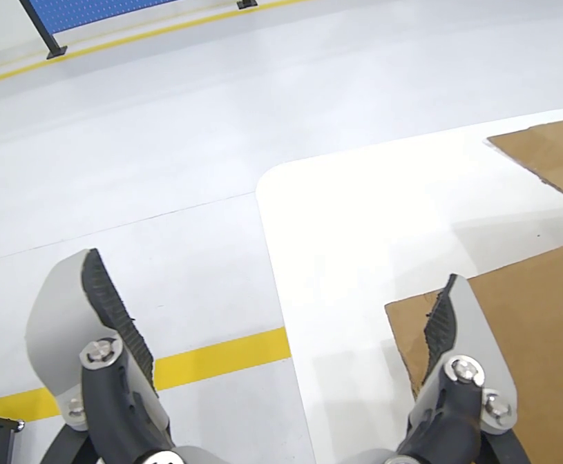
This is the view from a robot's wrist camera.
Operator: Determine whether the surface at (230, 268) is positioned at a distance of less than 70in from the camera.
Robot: yes
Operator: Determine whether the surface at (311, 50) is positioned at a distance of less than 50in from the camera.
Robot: no
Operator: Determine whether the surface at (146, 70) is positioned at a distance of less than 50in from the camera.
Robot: no
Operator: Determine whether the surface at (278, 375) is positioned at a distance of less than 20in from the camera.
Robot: no
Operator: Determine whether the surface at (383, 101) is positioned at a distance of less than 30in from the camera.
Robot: no
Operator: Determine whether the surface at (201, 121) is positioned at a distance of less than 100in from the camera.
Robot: yes
